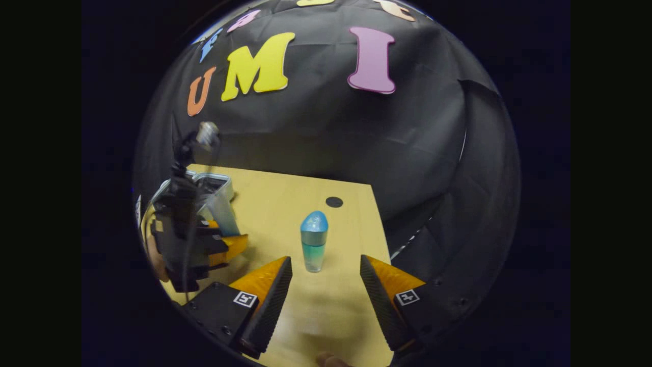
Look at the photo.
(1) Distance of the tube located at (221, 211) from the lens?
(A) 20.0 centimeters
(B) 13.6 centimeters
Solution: (A) 20.0 centimeters
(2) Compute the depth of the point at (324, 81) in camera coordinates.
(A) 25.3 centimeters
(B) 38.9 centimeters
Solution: (B) 38.9 centimeters
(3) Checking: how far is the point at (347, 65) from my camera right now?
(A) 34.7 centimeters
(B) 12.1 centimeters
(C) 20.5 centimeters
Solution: (A) 34.7 centimeters
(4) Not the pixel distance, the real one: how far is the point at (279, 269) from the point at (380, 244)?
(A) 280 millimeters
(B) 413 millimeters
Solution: (A) 280 millimeters
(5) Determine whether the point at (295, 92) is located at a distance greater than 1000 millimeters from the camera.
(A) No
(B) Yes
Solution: (A) No
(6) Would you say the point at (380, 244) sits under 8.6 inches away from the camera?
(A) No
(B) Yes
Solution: (A) No
